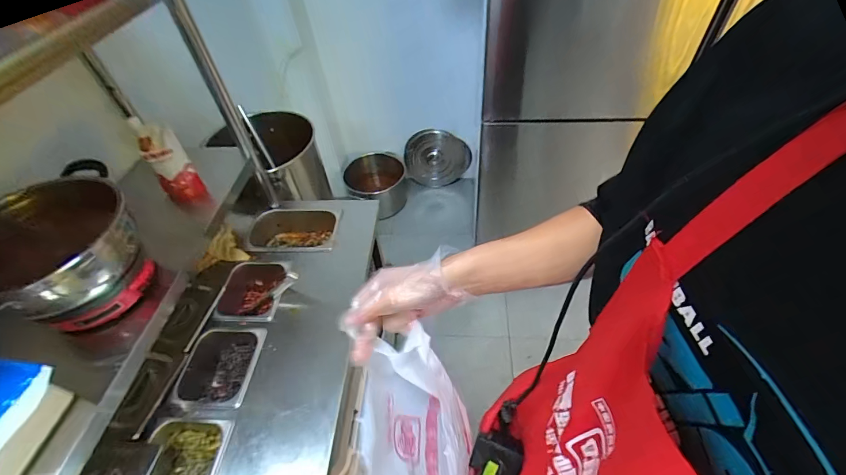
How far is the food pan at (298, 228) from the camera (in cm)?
105.3
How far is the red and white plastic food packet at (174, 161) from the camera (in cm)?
80.2
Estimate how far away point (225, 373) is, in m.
0.766
